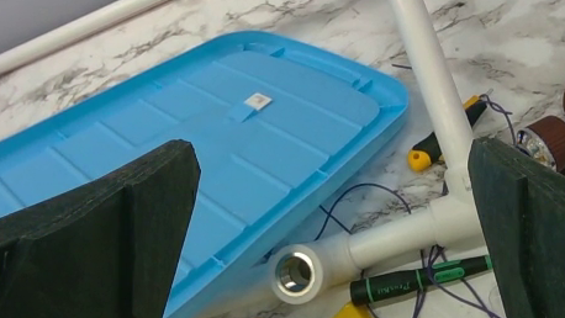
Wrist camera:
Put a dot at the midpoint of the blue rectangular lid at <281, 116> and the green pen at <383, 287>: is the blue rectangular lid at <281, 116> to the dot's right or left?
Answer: left
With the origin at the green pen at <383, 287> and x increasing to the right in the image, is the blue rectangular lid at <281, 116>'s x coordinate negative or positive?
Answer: negative
